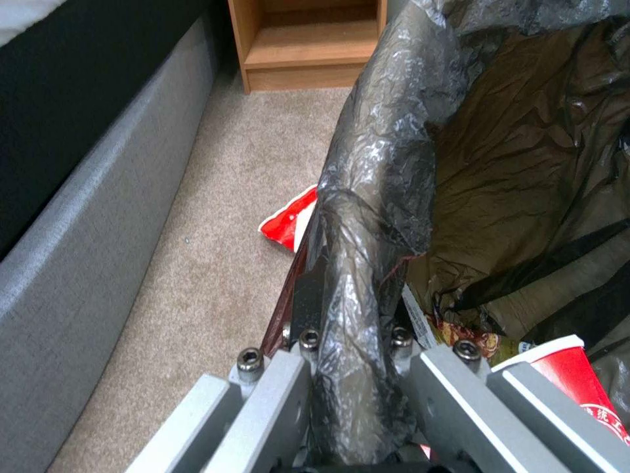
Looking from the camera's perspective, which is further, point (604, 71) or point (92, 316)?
point (92, 316)

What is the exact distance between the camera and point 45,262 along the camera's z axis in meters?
0.42

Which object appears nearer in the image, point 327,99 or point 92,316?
point 92,316

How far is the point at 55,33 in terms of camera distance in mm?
436

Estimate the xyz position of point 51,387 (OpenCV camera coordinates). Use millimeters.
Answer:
(-367, 156, 442)

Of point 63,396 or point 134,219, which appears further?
point 134,219

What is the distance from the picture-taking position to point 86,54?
0.47 meters

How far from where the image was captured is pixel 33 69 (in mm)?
417

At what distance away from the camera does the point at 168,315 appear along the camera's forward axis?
56.6cm

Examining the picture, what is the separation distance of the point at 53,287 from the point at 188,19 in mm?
466

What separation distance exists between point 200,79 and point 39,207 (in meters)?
0.47

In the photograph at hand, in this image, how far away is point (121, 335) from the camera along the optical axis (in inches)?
21.70

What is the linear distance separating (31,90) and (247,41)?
0.60m

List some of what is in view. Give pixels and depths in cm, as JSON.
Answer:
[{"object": "red wrapper", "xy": [288, 220], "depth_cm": 64.3}]

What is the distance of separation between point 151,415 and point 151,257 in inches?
9.47

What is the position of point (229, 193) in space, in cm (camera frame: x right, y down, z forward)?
(-18.9, -7.7, 71.5)

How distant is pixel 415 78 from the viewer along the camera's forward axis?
141mm

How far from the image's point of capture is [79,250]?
18.27 inches
